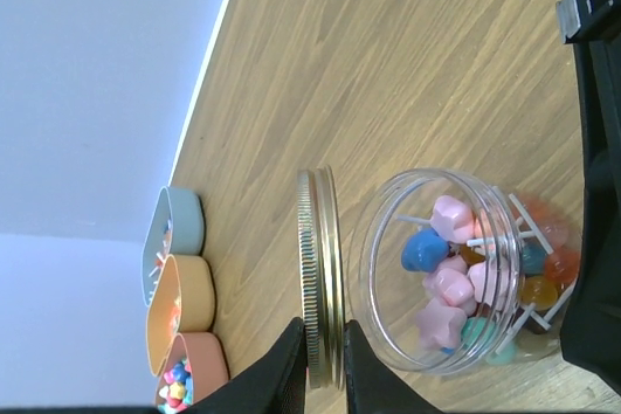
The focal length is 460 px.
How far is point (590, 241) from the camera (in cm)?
13.7
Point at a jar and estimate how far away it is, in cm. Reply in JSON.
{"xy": [452, 294], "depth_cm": 19.5}
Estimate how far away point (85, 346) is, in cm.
72.5
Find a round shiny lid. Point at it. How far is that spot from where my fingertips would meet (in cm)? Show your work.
Where the fingertips would meet: at (324, 331), depth ≈ 14.9 cm
Round shiny lid: at (322, 284), depth ≈ 13.4 cm
Forward = object depth − fingertip depth = 13.4 − 14.9 = -1.5 cm
Right of the fingertips ≈ 0.0 cm
Down from the fingertips ≈ -1.5 cm
Total distance = √(forward² + right² + down²) = √((-1.5)² + 0.0² + (-1.5)²) = 2.1 cm
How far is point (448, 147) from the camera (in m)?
0.25
